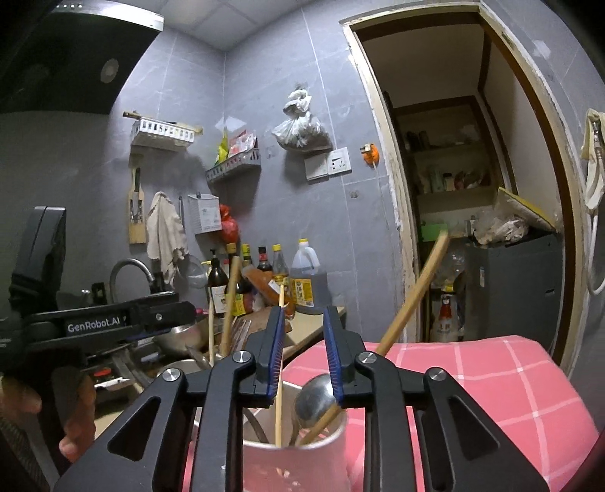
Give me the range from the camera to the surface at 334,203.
79.2 cm
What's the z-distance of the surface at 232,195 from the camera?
105.2 cm
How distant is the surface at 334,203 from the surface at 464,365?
64.4 cm
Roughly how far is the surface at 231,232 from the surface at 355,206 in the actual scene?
54.3 cm
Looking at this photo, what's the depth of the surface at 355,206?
75.3 cm
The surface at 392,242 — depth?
70.4 cm
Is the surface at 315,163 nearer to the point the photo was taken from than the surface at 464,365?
Nope
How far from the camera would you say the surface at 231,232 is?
98.5 cm
